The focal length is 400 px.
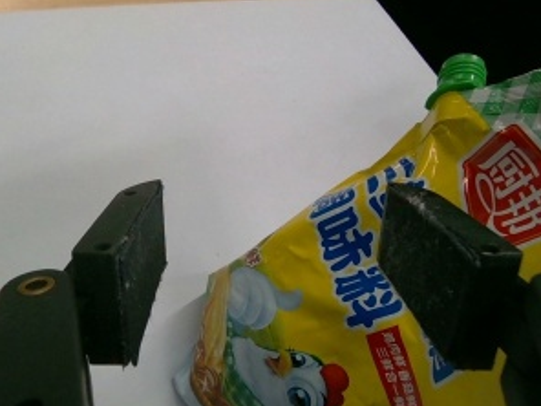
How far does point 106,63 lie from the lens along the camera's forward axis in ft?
0.929

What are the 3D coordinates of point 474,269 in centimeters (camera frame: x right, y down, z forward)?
(3.6, 1.2, 7.3)

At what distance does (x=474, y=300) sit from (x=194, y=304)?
188mm

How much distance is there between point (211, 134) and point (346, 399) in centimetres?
21.9

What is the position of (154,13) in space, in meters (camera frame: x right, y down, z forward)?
(-0.101, -0.164, 0.335)

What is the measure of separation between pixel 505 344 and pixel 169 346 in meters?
0.184

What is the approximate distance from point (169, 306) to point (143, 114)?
0.139 m

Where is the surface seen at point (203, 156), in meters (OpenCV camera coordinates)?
(-0.050, -0.035, 0.294)

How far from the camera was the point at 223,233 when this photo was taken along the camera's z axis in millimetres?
273

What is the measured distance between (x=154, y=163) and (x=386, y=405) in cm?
20.1

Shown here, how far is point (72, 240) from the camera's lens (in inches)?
8.38

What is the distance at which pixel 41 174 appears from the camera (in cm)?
21.9

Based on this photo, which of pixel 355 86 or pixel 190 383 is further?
pixel 355 86

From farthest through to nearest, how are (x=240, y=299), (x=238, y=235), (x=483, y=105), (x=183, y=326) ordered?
(x=238, y=235), (x=183, y=326), (x=240, y=299), (x=483, y=105)

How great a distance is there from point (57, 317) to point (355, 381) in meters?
0.113

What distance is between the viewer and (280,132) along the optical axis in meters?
0.354

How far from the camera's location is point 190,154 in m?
0.288

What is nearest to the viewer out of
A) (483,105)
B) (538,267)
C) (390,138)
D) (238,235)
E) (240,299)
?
(538,267)

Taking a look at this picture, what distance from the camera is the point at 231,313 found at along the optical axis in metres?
0.173

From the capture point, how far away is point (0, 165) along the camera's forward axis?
0.685 feet

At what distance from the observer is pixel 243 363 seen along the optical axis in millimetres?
165

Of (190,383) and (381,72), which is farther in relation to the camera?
(381,72)

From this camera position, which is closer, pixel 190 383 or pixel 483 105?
pixel 483 105
